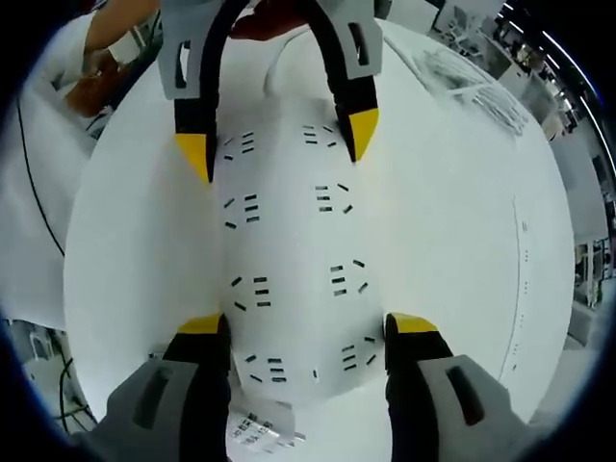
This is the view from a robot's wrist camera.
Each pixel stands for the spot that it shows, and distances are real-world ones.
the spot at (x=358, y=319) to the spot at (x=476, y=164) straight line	0.22 m.
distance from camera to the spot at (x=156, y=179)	0.14 m.
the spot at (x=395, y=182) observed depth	0.15 m.
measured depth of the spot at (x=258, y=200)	0.11 m.
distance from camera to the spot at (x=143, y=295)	0.12 m.
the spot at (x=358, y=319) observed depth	0.10 m.
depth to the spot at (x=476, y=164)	0.17 m.
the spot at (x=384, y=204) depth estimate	0.15 m.
